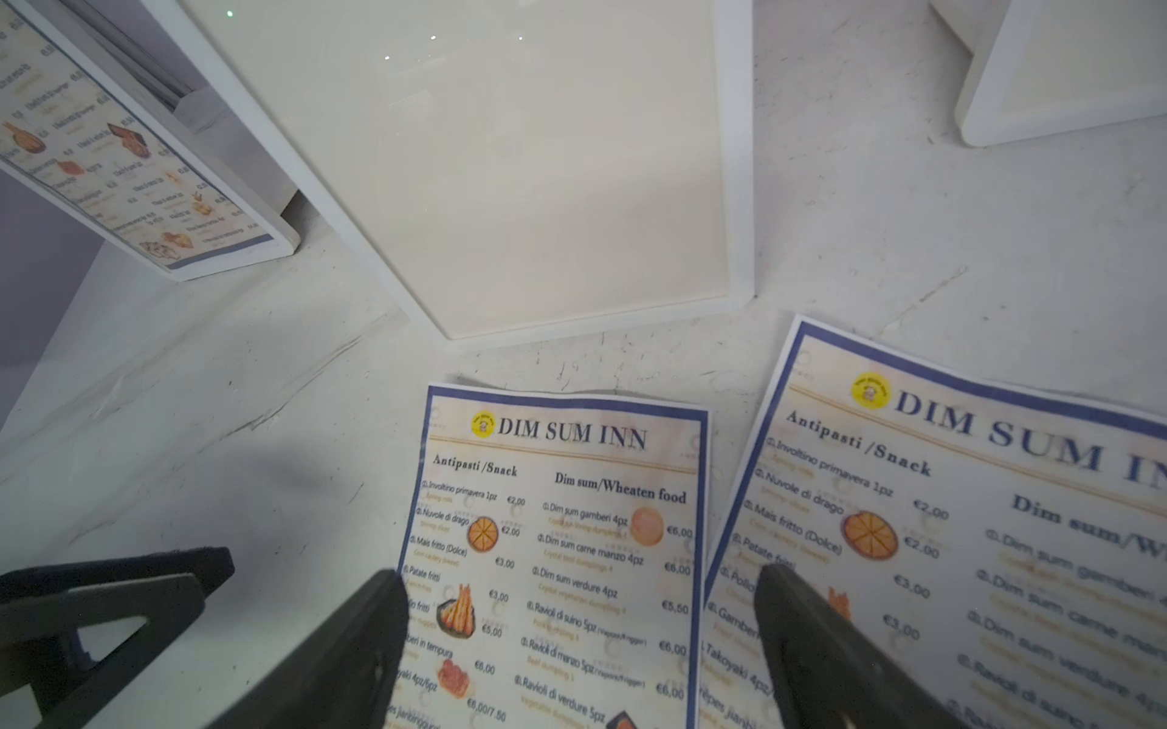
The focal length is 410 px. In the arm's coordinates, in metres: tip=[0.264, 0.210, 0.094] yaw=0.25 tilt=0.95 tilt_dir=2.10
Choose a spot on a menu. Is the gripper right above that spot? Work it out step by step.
Menu: at (553, 563)
Spot straight below the gripper: (649, 579)
Offset right in the picture ≈ -0.041 m
Offset up in the picture ≈ 0.004 m
Picture right, in the arm's axes = (cos(yaw), sin(yaw)) = (cos(0.25), sin(0.25)) = (0.969, 0.247)
Picture up, in the arm's axes = (-sin(yaw), cos(yaw)) = (-0.247, 0.969)
Move = offset right * picture right + offset up * picture up = -0.041 * (0.969, 0.247) + 0.004 * (-0.247, 0.969) = (-0.041, -0.006) m
Target = tip + move = (0.264, 0.210) + (-0.041, -0.006) = (0.223, 0.204) m
Length of the move = sqrt((-0.041)^2 + (-0.006)^2) = 0.041 m
Lined up (within 0.02 m)? 0.041 >= 0.02, so no
